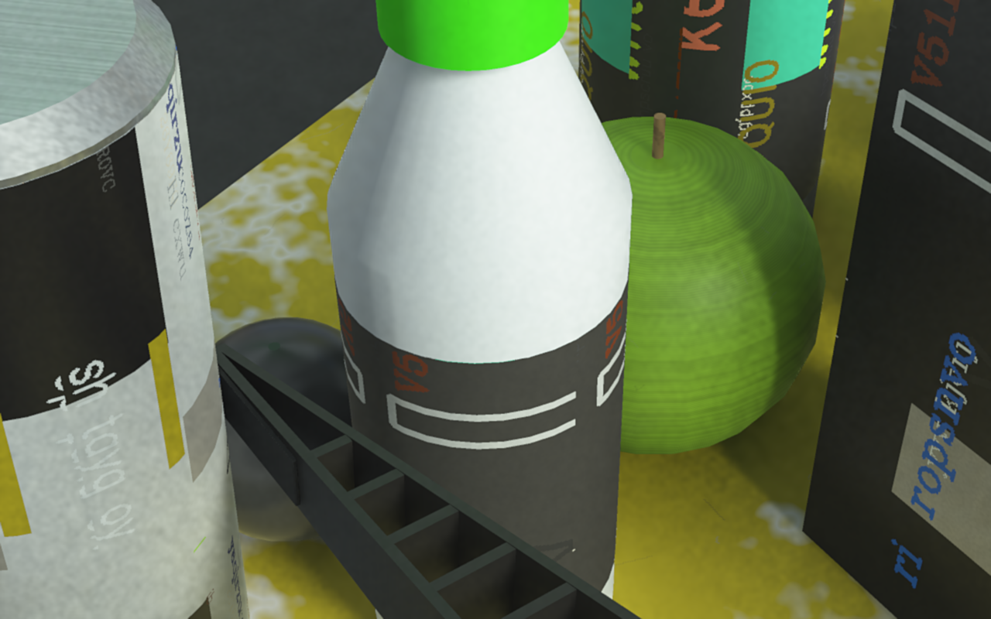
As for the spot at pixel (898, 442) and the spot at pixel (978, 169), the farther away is the spot at pixel (898, 442).
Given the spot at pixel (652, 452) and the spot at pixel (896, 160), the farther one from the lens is the spot at pixel (652, 452).
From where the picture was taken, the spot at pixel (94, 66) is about 17 cm away.
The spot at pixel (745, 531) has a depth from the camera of 34 cm.
